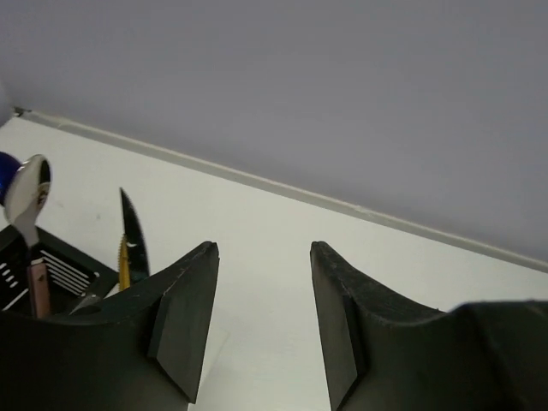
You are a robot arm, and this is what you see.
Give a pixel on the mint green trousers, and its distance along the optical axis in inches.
Not in frame.

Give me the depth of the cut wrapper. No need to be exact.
No cut wrapper in view.

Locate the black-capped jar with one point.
Not in view.

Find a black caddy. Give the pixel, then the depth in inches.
[60, 269], 12 inches

